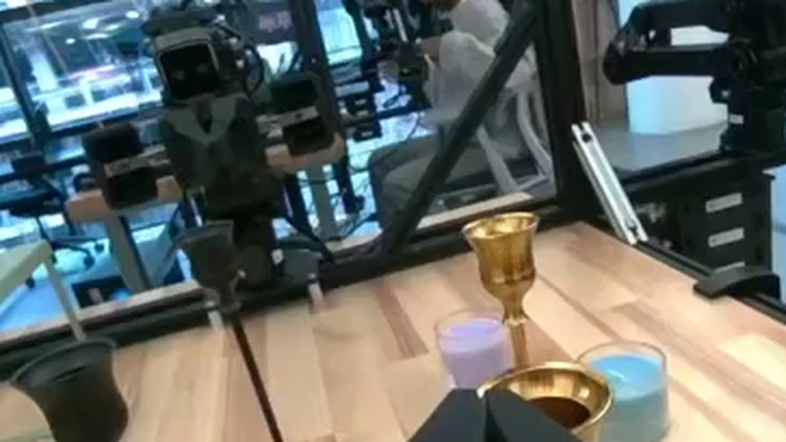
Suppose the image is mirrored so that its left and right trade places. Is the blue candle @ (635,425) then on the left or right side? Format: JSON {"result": "left"}
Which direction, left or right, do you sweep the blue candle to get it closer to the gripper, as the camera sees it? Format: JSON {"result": "left"}
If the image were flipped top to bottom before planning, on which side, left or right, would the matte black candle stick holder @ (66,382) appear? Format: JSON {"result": "left"}
